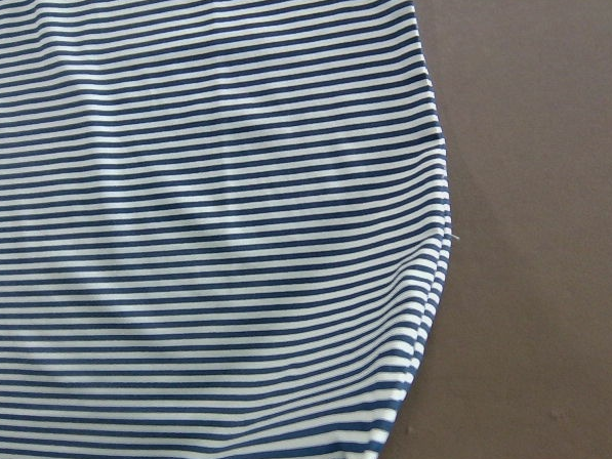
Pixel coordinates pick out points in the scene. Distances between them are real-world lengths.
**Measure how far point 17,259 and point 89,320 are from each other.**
5.7 centimeters.

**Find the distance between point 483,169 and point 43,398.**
25.8 centimeters.

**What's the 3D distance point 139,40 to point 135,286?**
14.1 centimeters.

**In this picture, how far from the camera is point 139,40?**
27.6 centimeters.

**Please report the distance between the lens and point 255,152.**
25.2 centimeters.

